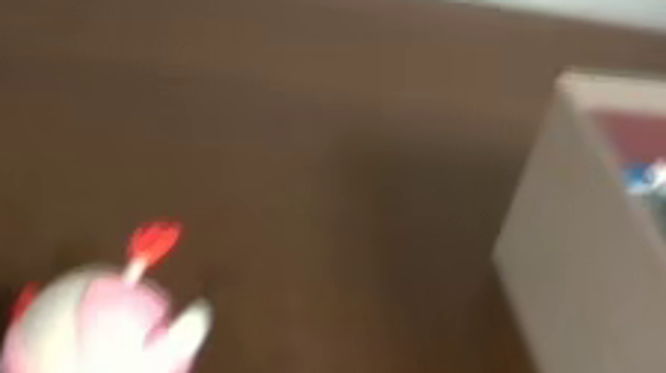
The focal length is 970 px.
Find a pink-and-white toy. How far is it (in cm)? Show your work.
Location: (96, 350)
Edges: (7, 335), (208, 321)
Size in pixels = √((208 − 7)² + (335 − 321)²) = 201 px
Real size ≈ 6.0 cm
Distance from the camera = focal length × real size ÷ size in pixels = 970 × 6.0 ÷ 201 = 29.0 cm
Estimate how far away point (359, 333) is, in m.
0.363
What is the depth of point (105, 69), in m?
0.493
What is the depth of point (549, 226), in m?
0.364
